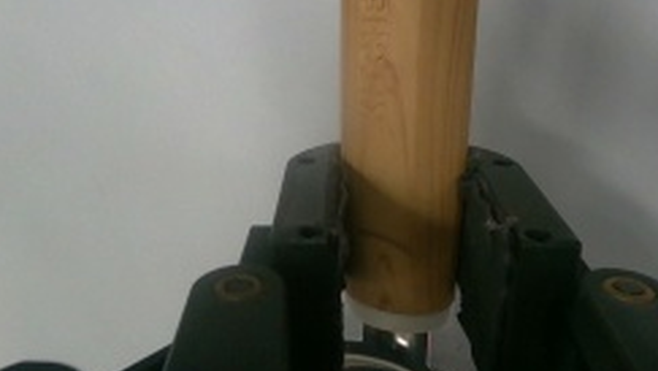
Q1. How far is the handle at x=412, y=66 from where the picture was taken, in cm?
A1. Around 8.7 centimetres.

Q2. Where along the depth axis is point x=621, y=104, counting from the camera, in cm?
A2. Around 12.9 centimetres.

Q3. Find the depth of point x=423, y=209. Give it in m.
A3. Around 0.093 metres.

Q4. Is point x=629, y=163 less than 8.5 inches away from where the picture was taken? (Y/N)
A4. Y.

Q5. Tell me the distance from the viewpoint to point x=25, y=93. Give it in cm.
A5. Around 16.8 centimetres.

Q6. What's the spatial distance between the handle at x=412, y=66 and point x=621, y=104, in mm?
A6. Around 67 millimetres.

